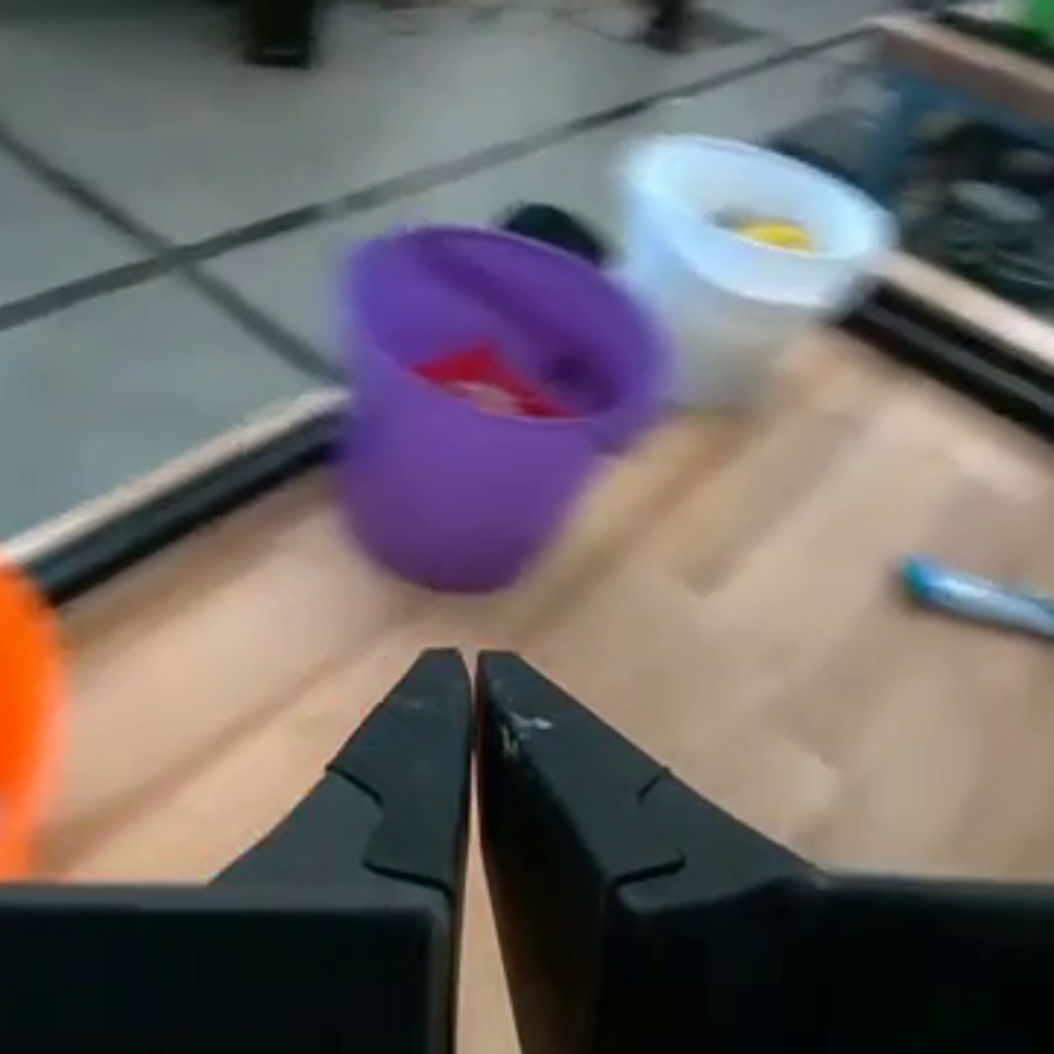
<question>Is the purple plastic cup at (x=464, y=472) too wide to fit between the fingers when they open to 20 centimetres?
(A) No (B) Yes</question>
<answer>A</answer>
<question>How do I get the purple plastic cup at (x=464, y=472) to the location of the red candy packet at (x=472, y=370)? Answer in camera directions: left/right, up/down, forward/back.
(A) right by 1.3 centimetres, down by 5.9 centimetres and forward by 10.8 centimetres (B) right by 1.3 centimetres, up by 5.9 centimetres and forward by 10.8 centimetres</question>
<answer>B</answer>
